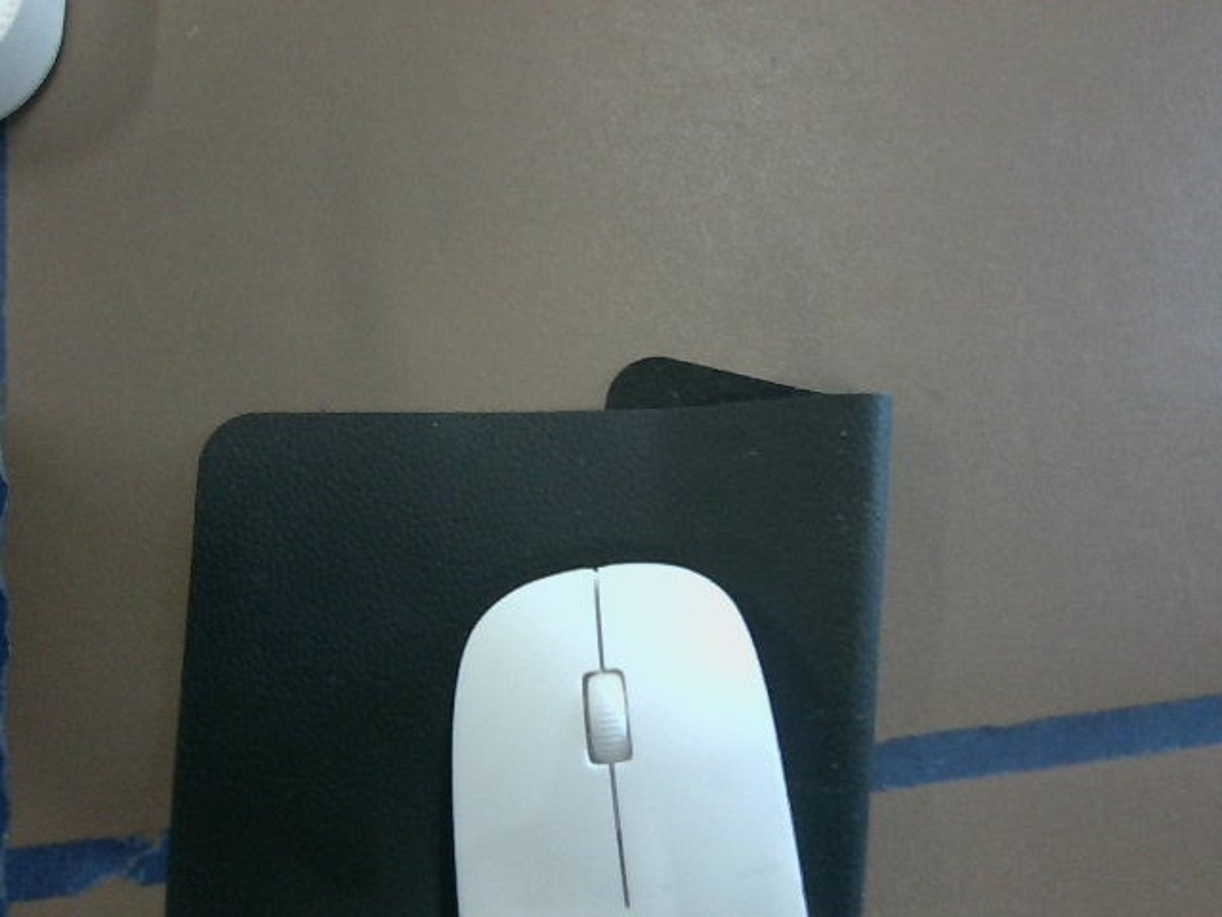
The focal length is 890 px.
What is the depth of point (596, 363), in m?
0.193
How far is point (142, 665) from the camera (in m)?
0.177
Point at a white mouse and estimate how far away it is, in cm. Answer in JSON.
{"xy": [621, 778], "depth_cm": 15.1}
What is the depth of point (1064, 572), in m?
0.189
